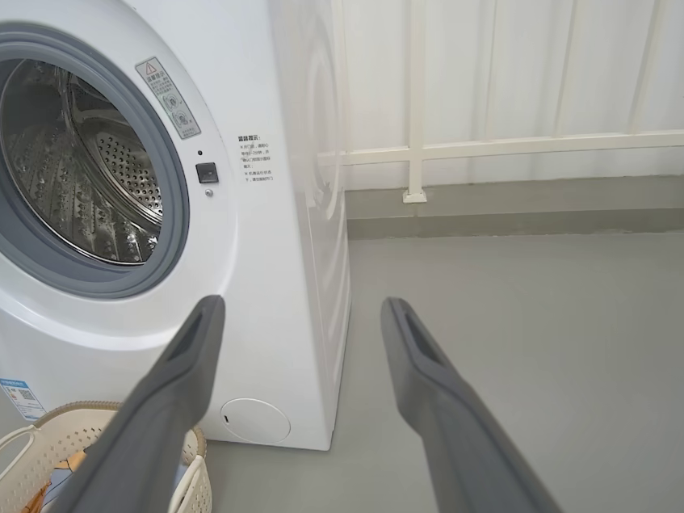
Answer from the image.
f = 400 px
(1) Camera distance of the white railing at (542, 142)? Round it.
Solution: About 112 cm
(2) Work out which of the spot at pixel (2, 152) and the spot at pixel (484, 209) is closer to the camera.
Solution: The spot at pixel (2, 152)
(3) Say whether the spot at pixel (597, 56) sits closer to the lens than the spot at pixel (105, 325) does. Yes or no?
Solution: No
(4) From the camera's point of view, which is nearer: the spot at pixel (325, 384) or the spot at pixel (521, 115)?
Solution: The spot at pixel (325, 384)
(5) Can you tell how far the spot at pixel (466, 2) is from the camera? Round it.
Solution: About 100 cm
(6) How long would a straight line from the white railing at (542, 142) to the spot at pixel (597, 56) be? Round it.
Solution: About 23 cm
